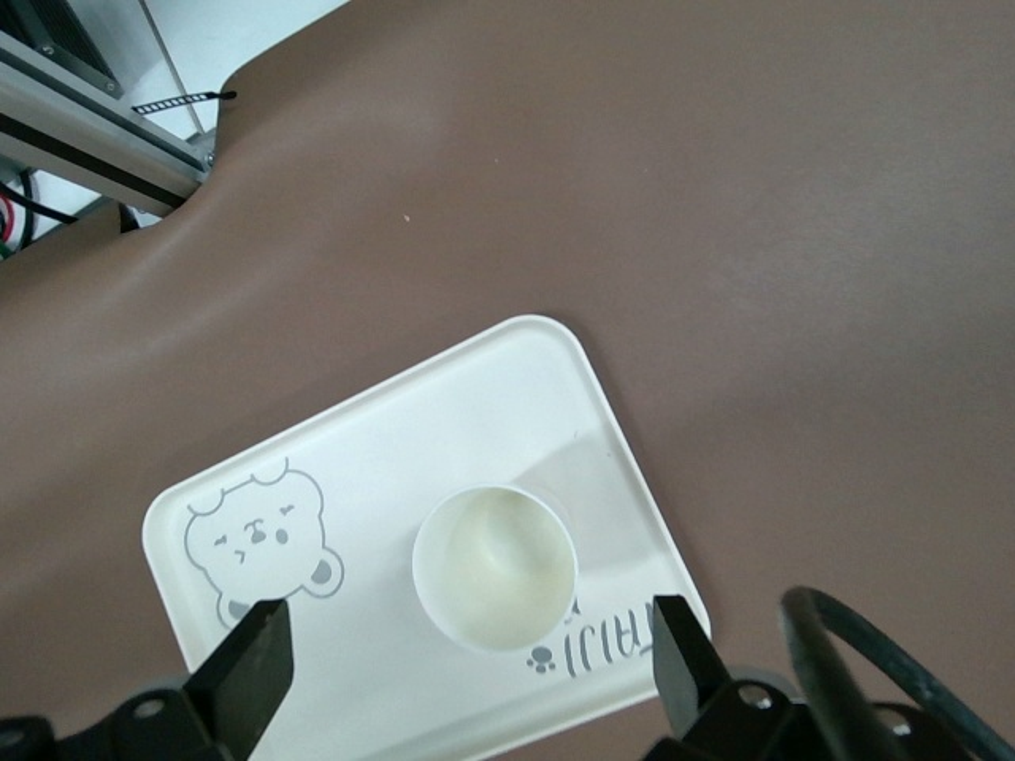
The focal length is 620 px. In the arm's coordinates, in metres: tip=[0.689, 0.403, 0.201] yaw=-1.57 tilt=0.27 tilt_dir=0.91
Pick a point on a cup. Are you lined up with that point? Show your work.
Cup: at (495, 558)
Where the gripper would land: (562, 502)
Gap right in the picture ≈ -0.040 m
Gap up in the picture ≈ -0.034 m
Picture right, in the arm's axes = (cos(yaw), sin(yaw)) = (cos(-1.57), sin(-1.57)) = (0.001, -1.000)
Picture up, in the arm's axes = (-sin(yaw), cos(yaw)) = (1.000, 0.001)
Move = gap right × picture right + gap up × picture up = -0.040 × (0.001, -1.000) + (-0.034) × (1.000, 0.001) = (-0.034, 0.040) m
New position = tip + move = (0.689, 0.403) + (-0.034, 0.040) = (0.655, 0.443) m
Distance to move = √((-0.034)² + 0.040²) = 0.052 m
Lined up (within 0.02 m)? 0.052 ≥ 0.02, so no
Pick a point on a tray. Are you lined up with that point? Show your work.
Tray: at (308, 519)
Where the gripper would land: (562, 502)
Gap right in the picture ≈ -0.160 m
Gap up in the picture ≈ -0.013 m
Picture right, in the arm's axes = (cos(yaw), sin(yaw)) = (cos(-1.57), sin(-1.57)) = (0.001, -1.000)
Picture up, in the arm's axes = (-sin(yaw), cos(yaw)) = (1.000, 0.001)
Move = gap right × picture right + gap up × picture up = -0.160 × (0.001, -1.000) + (-0.013) × (1.000, 0.001) = (-0.013, 0.160) m
New position = tip + move = (0.689, 0.403) + (-0.013, 0.160) = (0.676, 0.563) m
Distance to move = √((-0.013)² + 0.160²) = 0.161 m
Lined up (within 0.02 m)? 0.161 ≥ 0.02, so no
